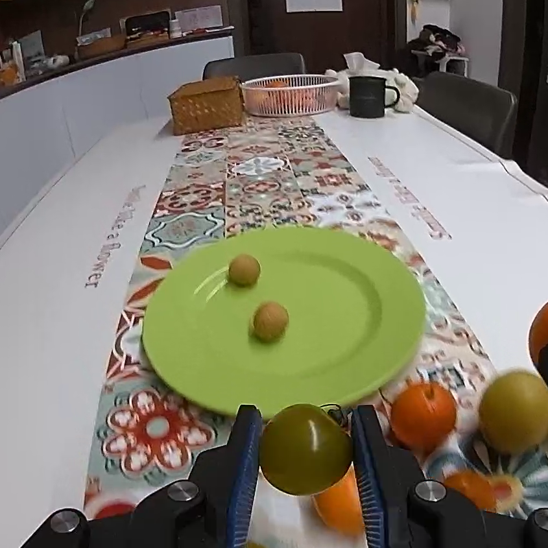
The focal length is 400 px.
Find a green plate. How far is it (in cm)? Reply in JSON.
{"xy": [351, 297], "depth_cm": 32.9}
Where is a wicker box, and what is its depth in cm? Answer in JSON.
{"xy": [207, 104], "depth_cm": 78.2}
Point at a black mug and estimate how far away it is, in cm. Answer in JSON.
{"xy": [366, 89], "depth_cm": 79.5}
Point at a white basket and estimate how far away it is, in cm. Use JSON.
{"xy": [286, 95], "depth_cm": 83.4}
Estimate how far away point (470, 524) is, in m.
0.066
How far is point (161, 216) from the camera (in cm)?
48.5
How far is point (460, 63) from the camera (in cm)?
173.6
